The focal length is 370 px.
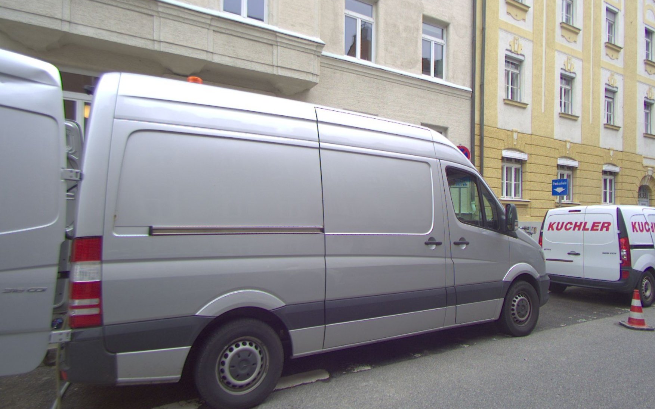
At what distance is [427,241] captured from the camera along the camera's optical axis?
12.7ft

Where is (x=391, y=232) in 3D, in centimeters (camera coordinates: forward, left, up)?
(368, -64, -27)

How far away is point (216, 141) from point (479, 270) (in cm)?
324

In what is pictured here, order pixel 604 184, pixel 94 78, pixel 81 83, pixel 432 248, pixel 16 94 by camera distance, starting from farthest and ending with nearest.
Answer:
pixel 604 184 → pixel 432 248 → pixel 81 83 → pixel 94 78 → pixel 16 94

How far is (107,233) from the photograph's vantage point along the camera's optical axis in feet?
8.32

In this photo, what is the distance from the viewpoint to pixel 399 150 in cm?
397

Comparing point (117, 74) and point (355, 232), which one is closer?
point (117, 74)

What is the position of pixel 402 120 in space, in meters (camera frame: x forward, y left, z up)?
(4.10, -0.84, 0.90)

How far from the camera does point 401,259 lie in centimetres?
374

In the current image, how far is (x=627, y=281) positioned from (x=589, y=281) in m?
0.54

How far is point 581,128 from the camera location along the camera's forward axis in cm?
1675

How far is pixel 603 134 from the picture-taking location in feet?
58.1

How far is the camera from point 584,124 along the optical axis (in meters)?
16.9

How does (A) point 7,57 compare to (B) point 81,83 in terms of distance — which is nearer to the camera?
(A) point 7,57

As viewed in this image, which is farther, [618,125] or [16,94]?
[618,125]

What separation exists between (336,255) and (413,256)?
0.95 metres

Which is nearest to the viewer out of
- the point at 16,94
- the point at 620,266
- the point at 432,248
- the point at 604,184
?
the point at 16,94

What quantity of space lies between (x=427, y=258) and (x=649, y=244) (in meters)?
5.55

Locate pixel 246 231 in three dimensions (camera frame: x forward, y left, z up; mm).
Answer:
(3013, 660, -213)

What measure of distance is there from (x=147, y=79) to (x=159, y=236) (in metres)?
1.14

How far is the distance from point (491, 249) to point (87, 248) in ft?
13.6

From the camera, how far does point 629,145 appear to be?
18.8 meters

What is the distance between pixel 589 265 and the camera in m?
6.60
